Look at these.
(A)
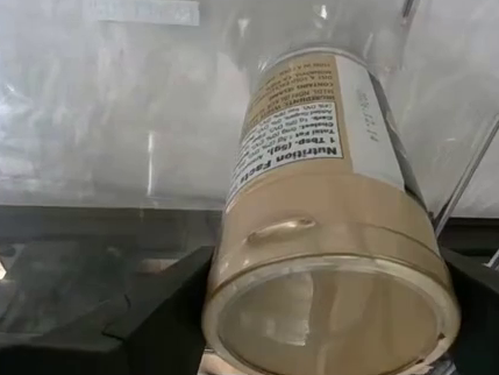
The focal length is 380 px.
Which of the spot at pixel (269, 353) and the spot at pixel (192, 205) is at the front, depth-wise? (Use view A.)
the spot at pixel (269, 353)
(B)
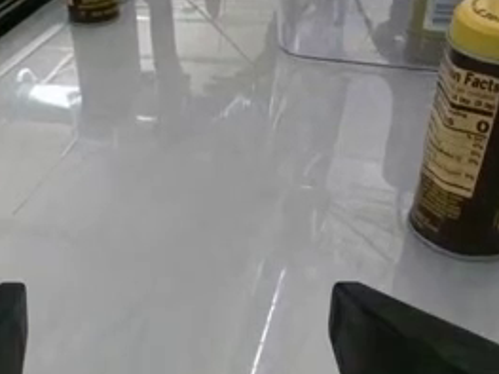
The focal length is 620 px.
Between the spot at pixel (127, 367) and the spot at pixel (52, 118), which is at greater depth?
the spot at pixel (52, 118)
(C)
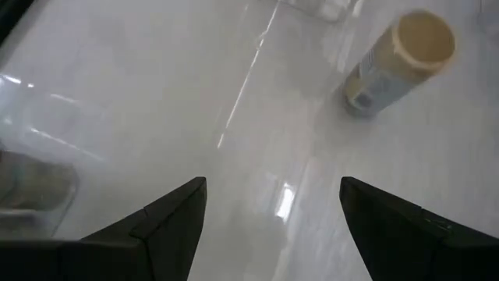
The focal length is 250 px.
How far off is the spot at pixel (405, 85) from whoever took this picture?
0.224 m
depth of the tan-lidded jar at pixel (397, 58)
0.210 m
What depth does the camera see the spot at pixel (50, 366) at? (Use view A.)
0.046 m
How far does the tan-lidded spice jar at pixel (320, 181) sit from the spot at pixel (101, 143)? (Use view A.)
0.145 m
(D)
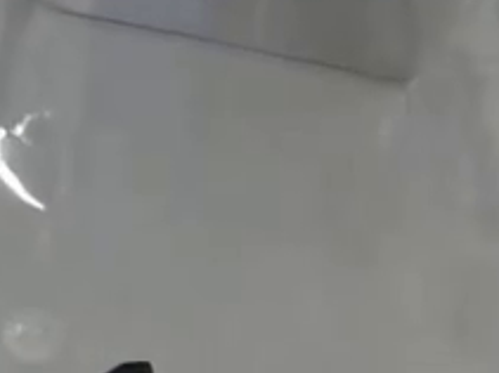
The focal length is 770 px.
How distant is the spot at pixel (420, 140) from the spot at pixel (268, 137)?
0.090 m
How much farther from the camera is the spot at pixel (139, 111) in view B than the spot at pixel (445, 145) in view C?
0.110 m
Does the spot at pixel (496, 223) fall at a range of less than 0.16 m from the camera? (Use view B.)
no
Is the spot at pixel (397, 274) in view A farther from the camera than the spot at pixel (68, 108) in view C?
no
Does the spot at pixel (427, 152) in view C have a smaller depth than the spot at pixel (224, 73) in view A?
no
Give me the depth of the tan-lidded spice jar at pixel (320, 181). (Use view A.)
0.083 m
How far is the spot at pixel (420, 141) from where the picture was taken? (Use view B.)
0.390 m
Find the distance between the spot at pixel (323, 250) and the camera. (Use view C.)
0.266 m
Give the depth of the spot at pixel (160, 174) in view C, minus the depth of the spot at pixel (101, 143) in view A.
0.078 m
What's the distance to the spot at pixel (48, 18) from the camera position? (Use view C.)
0.313 m
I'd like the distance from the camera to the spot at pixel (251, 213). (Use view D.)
0.377 m
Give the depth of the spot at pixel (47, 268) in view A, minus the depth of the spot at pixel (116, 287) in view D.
-0.149 m
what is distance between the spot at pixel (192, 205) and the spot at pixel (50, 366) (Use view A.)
0.173 m
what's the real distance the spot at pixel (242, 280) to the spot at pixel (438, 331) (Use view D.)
0.100 m
